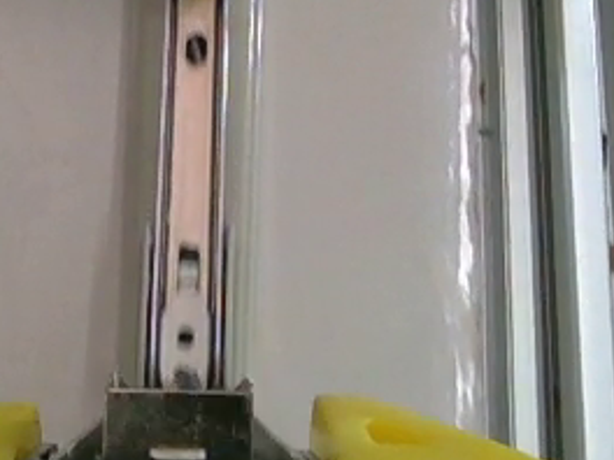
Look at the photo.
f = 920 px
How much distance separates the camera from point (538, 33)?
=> 26.3 centimeters
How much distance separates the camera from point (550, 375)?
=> 24.7 centimeters
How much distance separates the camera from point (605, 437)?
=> 24.5 centimeters
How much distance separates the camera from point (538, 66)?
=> 26.1 centimeters
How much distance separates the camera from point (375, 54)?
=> 25.2 centimeters
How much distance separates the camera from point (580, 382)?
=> 24.7 centimeters
